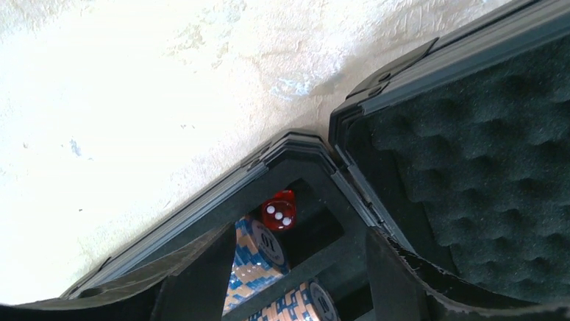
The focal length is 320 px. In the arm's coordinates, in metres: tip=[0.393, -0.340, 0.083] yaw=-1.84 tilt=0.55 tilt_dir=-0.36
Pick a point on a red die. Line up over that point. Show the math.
Red die: at (278, 206)
Spot straight below the gripper: (299, 210)
Error right in the picture ~ -0.012 m
Error up in the picture ~ 0.004 m
Picture right, in the arm's axes = (cos(yaw), sin(yaw)) = (cos(-1.84), sin(-1.84)) = (-0.266, -0.964)
Picture up, in the arm's axes = (-sin(yaw), cos(yaw)) = (0.964, -0.266)
Move = error right * picture right + error up * picture up = -0.012 * (-0.266, -0.964) + 0.004 * (0.964, -0.266) = (0.007, 0.011) m
Goal = tip + move = (0.393, -0.340) + (0.007, 0.011) = (0.400, -0.329) m
Distance to move = sqrt(0.007**2 + 0.011**2) = 0.013 m
Already lined up (within 0.02 m)? 0.013 < 0.02, so yes
